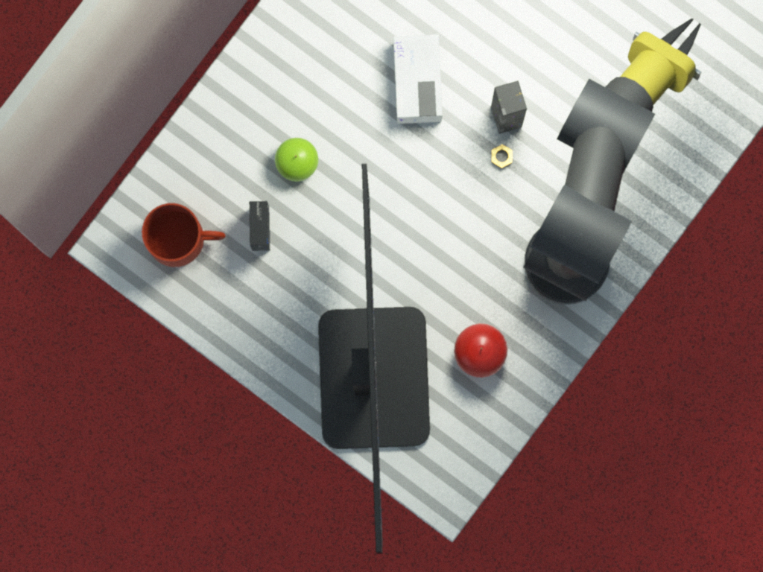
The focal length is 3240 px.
Operator: Estimate the distance from the camera to the nut located at (503, 149).
Robot: 5.11 meters
Operator: How far is the box located at (259, 226) from me, looking through this camera?
Robot: 5.04 meters
Operator: Can you tell how far pixel (24, 144) is from the camera?
Robot: 5.06 meters
Operator: How far into the scene is pixel (437, 94), counting from the camera?
Robot: 5.07 meters
Operator: How far from the camera would you say pixel (638, 185) is?
Robot: 5.12 meters
Operator: How distant is the nut located at (503, 149) from pixel (437, 94)?
Robot: 0.14 meters
Operator: Any idea how far pixel (589, 290) is from the box located at (259, 226)?
Robot: 0.52 meters
